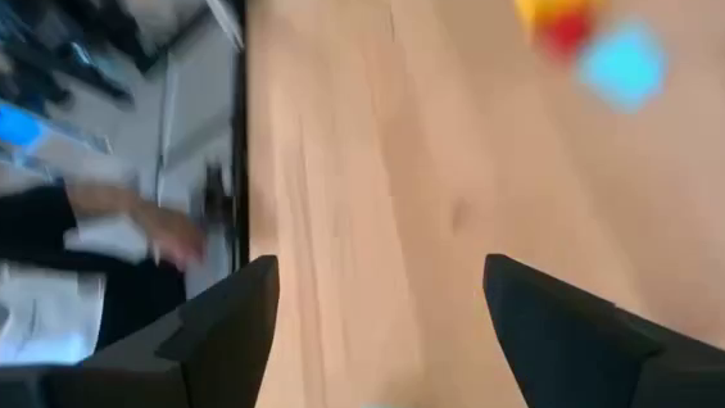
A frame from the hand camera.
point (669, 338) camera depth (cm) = 6.4
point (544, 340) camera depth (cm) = 8.1
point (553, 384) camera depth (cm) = 7.9
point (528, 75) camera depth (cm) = 31.9
